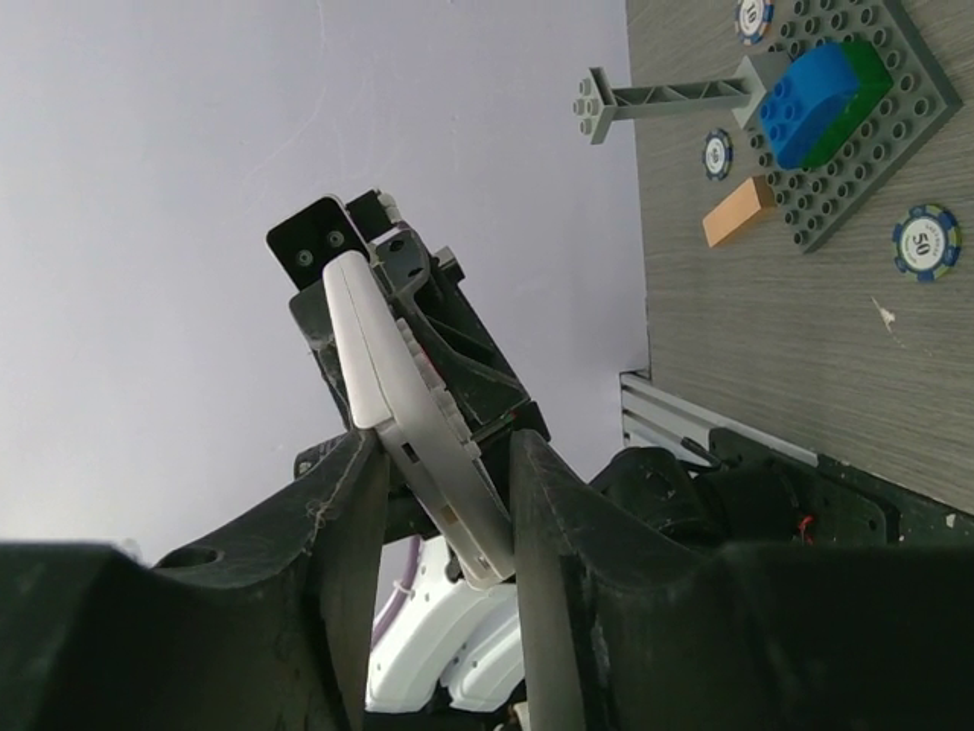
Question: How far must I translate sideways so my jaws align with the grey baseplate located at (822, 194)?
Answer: right by 222 millimeters

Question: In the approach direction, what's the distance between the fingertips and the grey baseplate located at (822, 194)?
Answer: 253 millimeters

